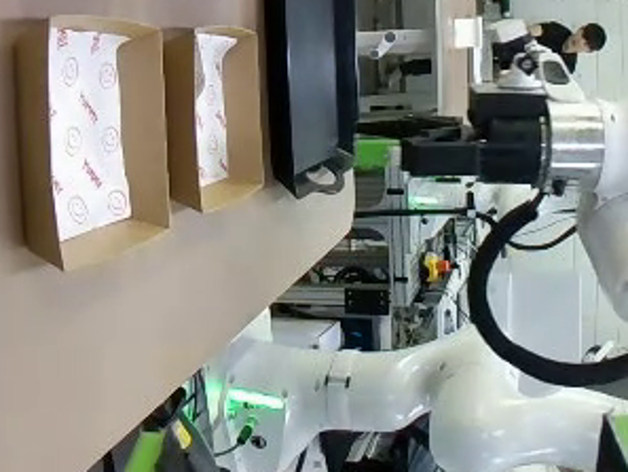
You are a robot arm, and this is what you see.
- range pixel <618, 9> to pixel <214, 200> (mm): 4454
- pixel <214, 200> observed depth (mm): 658
- viewer distance to pixel <201, 454> (mm): 901
- real distance pixel <345, 39> to pixel <119, 47> (mm): 547
